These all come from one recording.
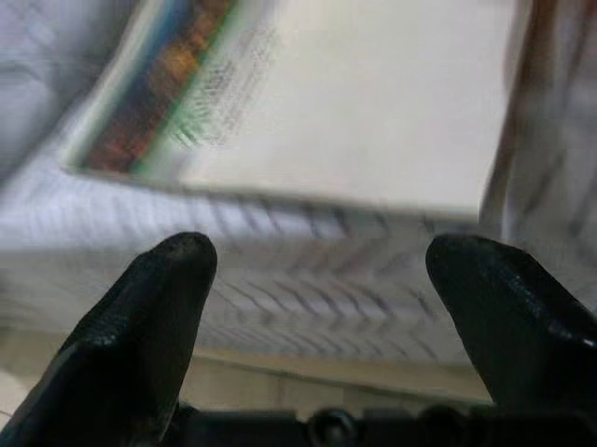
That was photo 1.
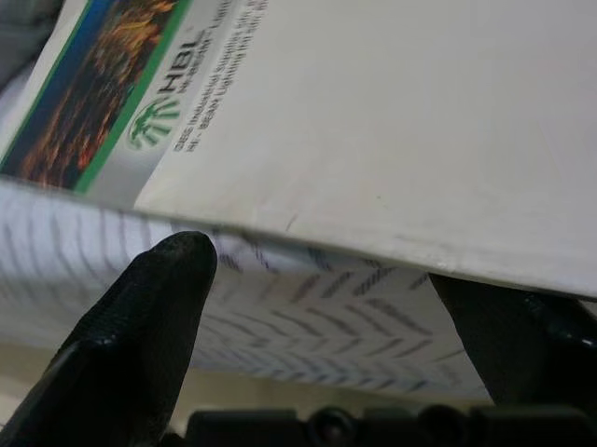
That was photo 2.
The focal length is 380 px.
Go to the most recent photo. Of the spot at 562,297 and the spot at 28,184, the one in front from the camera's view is the spot at 562,297.
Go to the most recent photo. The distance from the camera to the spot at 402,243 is 7.9 centimetres.
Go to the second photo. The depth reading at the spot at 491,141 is 8.0 centimetres.
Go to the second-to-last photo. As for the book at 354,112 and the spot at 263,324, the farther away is the spot at 263,324.
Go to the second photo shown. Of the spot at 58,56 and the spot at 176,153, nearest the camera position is the spot at 176,153.
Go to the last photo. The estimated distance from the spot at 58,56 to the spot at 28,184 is 8.4 centimetres.
